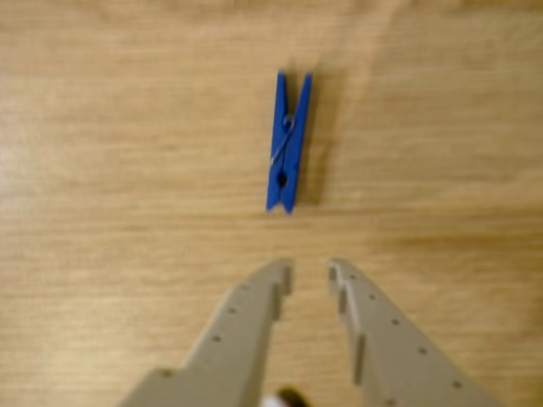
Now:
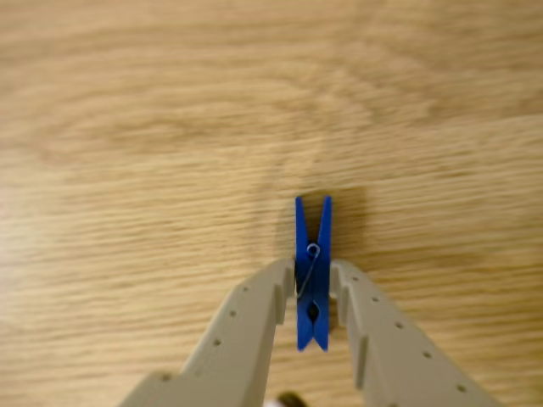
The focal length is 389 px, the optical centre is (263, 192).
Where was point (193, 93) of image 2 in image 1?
out of view
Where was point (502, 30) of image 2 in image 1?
out of view
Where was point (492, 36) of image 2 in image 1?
out of view
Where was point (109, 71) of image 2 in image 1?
out of view
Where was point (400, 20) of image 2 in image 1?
out of view
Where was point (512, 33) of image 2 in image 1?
out of view
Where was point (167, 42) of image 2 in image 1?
out of view
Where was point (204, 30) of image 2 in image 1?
out of view
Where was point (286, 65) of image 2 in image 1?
out of view
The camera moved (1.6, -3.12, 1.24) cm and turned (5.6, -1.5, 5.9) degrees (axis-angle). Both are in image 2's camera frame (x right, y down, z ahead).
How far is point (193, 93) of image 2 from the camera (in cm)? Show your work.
In image 1: out of view, so can't triangulate
Estimated depth ~ 12.5 cm
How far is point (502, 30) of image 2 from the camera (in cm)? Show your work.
In image 1: out of view, so can't triangulate
Estimated depth ~ 11.4 cm
